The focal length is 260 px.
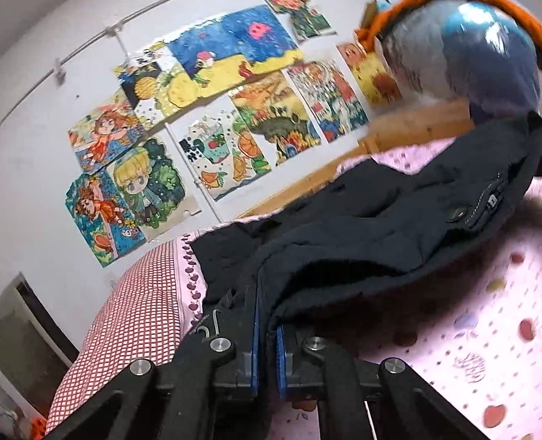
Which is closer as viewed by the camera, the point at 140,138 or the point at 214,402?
the point at 214,402

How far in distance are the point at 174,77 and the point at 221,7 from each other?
436 mm

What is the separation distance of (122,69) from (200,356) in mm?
1166

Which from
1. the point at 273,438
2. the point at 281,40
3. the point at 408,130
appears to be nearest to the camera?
the point at 273,438

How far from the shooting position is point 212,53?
0.893 metres

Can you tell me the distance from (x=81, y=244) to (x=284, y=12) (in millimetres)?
1379

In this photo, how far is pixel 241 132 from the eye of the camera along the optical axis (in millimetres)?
977

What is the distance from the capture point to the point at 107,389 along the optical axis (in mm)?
48

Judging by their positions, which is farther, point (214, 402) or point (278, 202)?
point (278, 202)

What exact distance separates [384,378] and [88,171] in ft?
3.672

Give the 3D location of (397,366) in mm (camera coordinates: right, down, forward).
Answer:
(38, 43, 61)

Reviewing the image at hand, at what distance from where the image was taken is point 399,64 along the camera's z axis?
2.056 ft

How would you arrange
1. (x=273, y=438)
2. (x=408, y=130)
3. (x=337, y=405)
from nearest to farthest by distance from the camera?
(x=337, y=405)
(x=273, y=438)
(x=408, y=130)

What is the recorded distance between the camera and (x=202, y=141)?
0.945m

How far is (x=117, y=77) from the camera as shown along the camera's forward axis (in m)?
0.812

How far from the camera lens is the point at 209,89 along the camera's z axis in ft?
2.993

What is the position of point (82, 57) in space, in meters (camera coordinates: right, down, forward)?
(-0.831, -0.736, 0.744)

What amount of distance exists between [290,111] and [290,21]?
0.480 meters

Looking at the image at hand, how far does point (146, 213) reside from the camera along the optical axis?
0.923 meters

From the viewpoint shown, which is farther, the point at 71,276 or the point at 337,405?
the point at 71,276

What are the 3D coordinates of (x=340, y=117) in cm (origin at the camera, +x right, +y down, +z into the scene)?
(31.0, -46.1, 106.6)

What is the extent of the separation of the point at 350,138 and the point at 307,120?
0.222 m

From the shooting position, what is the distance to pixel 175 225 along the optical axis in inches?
37.76
